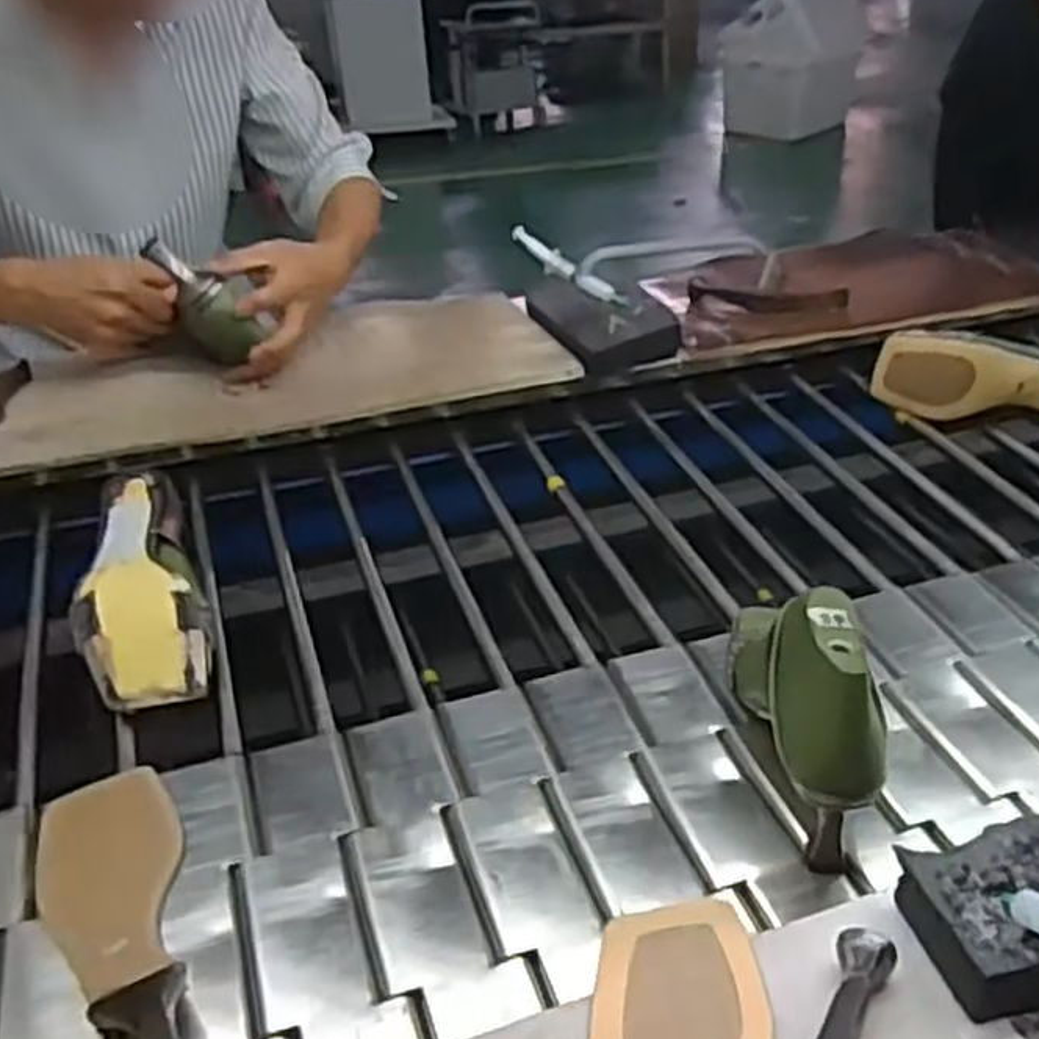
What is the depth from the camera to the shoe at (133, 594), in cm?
83.8
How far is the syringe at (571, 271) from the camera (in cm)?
122.6
